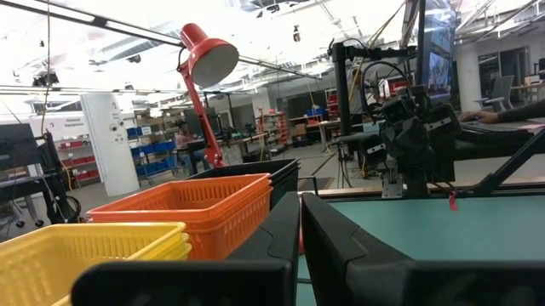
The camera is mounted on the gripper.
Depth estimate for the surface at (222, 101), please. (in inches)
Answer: That's 186.1in.
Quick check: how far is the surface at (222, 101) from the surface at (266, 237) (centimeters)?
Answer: Around 483.9cm.
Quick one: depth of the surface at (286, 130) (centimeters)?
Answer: Looks like 481.3cm.
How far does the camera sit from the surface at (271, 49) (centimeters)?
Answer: About 450.2cm from the camera.
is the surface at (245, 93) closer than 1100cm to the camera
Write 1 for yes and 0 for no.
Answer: 1
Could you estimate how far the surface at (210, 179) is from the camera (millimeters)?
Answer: Approximately 350mm.
